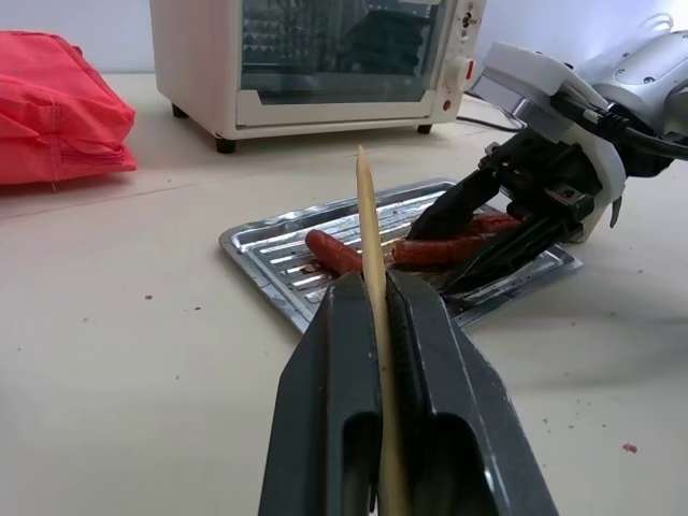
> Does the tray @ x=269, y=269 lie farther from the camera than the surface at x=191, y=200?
No.
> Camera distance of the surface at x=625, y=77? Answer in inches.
9.3 inches.
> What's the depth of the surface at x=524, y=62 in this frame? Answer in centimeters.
20.2 centimeters.
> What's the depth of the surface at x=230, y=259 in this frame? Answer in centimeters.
26.1 centimeters.
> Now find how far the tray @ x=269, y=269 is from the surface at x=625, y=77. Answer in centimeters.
23.4 centimeters.
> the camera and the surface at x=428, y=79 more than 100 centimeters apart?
No.
